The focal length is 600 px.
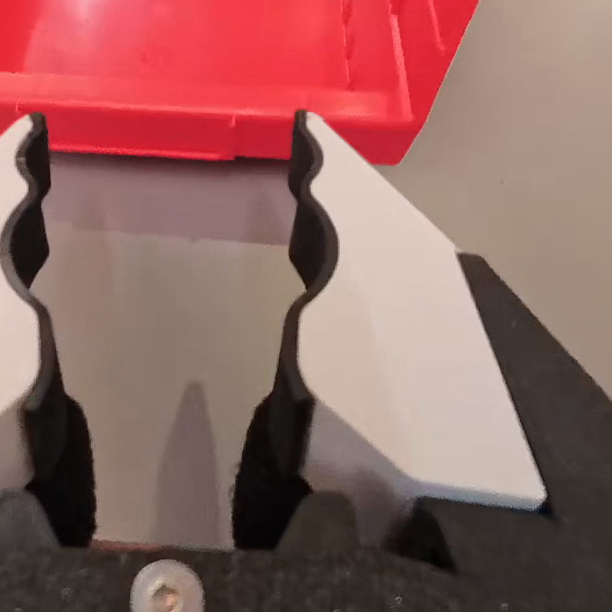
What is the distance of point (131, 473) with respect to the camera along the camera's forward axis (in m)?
0.20

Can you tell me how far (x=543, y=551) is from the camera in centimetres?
6.9

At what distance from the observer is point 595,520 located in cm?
7.2

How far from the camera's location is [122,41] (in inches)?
10.39

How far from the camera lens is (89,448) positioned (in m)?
0.20

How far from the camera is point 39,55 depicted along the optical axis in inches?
9.97

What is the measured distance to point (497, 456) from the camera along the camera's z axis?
0.247ft
